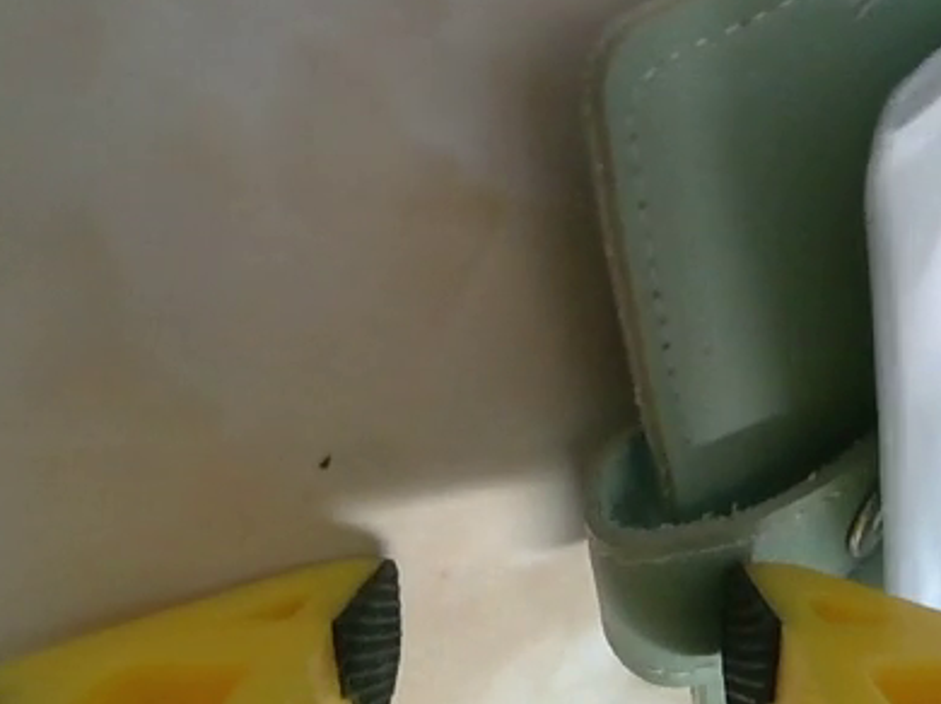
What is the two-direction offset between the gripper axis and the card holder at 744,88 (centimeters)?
Right by 1.6 centimetres; up by 4.9 centimetres.
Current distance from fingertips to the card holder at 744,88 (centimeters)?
5.3 centimetres.
